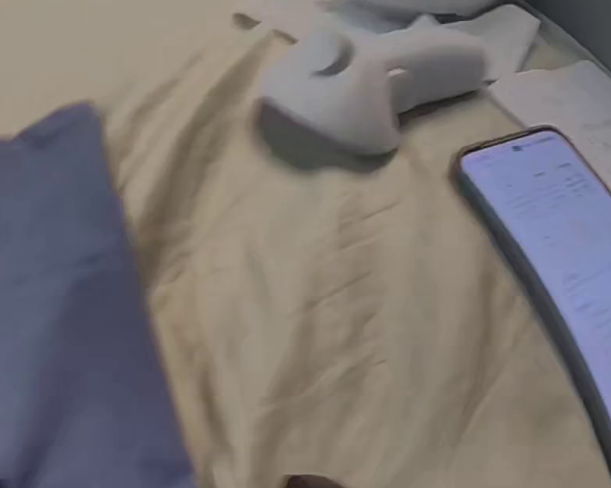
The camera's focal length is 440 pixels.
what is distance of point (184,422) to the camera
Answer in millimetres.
112mm

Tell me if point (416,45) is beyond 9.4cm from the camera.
yep

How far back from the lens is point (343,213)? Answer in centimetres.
17.0cm

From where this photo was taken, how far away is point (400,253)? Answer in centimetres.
16.3cm

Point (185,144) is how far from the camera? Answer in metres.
0.176m

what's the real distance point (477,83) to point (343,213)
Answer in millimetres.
129mm

